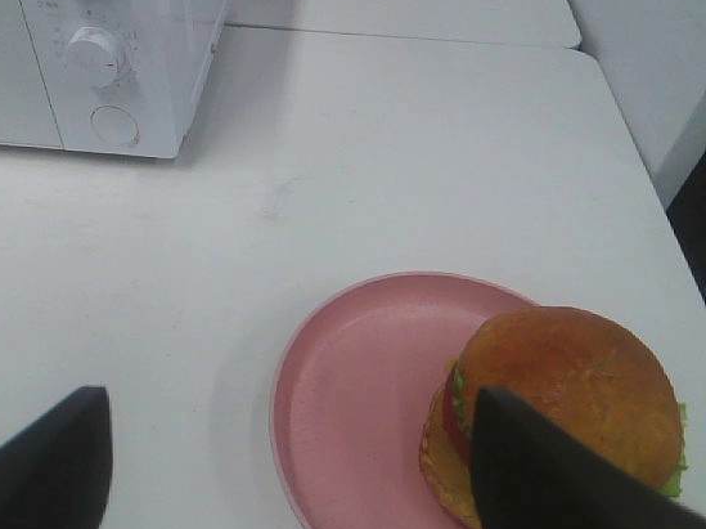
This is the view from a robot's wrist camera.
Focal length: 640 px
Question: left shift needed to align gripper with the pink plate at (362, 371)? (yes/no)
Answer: No.

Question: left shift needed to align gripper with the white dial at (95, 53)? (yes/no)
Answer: Yes.

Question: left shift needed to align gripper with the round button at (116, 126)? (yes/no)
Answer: Yes.

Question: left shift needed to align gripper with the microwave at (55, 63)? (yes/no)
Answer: Yes.

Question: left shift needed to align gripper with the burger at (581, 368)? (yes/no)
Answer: No.

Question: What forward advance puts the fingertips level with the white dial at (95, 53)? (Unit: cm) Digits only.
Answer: 35.8

